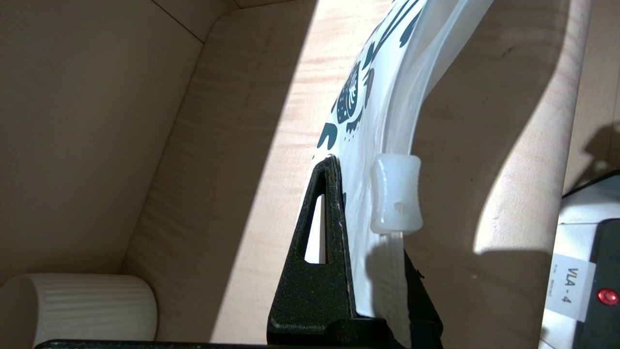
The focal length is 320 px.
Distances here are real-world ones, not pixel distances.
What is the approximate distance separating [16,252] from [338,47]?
1.061 ft

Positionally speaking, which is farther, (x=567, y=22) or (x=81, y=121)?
(x=81, y=121)

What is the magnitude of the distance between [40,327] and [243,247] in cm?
14.3

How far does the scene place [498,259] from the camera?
0.18 m

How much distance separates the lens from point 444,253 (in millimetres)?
192

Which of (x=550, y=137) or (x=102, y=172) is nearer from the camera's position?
(x=550, y=137)

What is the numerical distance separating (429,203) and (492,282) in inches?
2.25

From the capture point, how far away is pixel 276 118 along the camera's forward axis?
0.921 feet

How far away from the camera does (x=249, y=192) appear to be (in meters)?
0.27

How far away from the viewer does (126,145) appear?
12.33 inches

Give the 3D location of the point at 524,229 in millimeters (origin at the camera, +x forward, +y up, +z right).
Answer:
(181, -30, 124)

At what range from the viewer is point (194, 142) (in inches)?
12.79

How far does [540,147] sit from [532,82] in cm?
4.3

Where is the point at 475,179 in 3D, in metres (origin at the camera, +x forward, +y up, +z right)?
(0.195, -0.001, 0.102)

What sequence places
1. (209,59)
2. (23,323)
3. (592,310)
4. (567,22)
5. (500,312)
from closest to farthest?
(500,312), (567,22), (23,323), (209,59), (592,310)

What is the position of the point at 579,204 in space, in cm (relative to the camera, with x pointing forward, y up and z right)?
(57.8, -5.0, 49.7)

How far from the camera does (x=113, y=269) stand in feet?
1.06

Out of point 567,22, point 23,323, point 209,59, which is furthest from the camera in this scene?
point 209,59

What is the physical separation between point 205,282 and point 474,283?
20.8cm

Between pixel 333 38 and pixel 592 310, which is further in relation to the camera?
pixel 592 310

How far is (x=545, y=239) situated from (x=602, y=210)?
21.01 inches

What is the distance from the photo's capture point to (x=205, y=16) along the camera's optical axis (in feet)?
1.15

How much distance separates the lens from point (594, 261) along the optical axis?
54.1 cm
